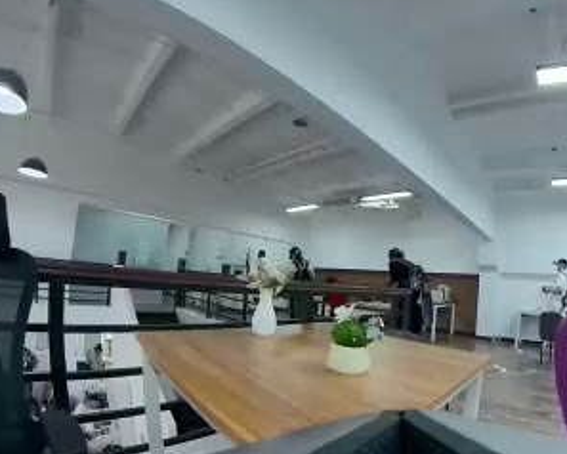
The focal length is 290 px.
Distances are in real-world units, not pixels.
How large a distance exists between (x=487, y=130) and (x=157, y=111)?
5.373 metres

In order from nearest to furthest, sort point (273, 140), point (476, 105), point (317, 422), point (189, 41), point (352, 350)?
point (317, 422), point (352, 350), point (189, 41), point (476, 105), point (273, 140)

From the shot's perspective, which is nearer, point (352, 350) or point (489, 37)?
point (352, 350)

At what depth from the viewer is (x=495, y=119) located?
3.014 metres

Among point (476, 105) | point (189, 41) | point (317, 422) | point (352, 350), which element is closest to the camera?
point (317, 422)

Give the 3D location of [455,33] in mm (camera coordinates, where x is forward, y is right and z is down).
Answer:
(2231, 1483, -1976)

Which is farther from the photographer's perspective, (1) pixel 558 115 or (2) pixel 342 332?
(1) pixel 558 115

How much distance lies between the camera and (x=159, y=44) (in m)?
3.511

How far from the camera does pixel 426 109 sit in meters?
2.810

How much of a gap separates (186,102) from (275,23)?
11.800 feet

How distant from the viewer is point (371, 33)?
220.8 centimetres

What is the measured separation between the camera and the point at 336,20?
1952 millimetres

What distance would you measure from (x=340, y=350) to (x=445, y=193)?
2915mm

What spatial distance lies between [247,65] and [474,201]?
3.730m

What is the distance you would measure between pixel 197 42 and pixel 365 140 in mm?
1327

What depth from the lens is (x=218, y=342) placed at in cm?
105.3

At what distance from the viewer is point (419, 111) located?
8.850 ft

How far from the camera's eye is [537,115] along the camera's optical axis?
2.614m

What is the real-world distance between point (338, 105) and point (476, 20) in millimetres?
1700

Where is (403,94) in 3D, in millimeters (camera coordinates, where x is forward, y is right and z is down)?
(2519, 1066, -1319)

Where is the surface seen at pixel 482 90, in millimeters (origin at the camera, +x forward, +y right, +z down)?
(2760, 2207, -1747)

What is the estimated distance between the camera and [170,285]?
1303 mm

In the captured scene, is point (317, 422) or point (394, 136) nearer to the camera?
point (317, 422)
